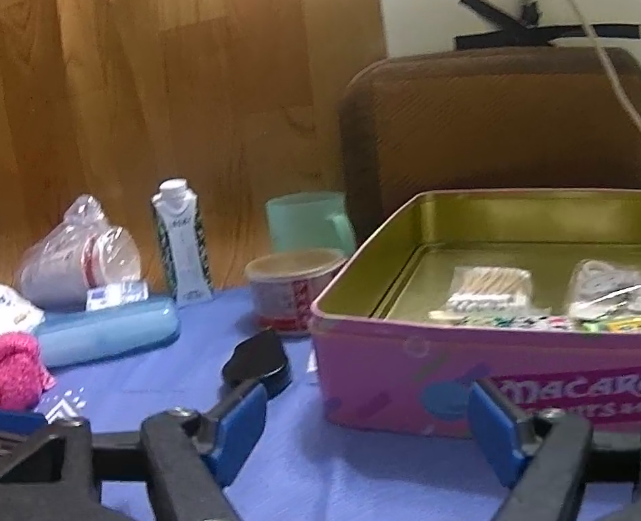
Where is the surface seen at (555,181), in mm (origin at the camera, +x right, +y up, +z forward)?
(258, 89, 509)

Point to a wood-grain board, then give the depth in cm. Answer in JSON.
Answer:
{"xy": [156, 61], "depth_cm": 56.1}

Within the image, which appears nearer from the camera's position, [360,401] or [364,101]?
[360,401]

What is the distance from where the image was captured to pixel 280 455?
260mm

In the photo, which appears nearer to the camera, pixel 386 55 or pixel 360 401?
pixel 360 401

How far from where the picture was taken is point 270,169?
58.6 cm

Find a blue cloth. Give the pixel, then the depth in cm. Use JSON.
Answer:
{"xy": [379, 478], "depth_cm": 23.2}

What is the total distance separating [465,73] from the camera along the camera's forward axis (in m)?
0.50

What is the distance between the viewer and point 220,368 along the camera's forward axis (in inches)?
14.54

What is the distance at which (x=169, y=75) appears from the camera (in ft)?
1.85

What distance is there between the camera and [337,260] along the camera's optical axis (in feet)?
1.38

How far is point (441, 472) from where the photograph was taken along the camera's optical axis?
0.23 metres

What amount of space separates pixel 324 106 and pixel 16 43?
45.4 cm

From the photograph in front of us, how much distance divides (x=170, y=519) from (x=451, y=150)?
1.665ft

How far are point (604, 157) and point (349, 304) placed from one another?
1.201 ft

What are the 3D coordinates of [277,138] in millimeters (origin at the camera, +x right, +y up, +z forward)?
(-51, 142, 573)

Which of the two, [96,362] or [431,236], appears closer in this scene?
[96,362]

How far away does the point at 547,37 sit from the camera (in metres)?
0.48

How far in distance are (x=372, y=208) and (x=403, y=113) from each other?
11.0 centimetres
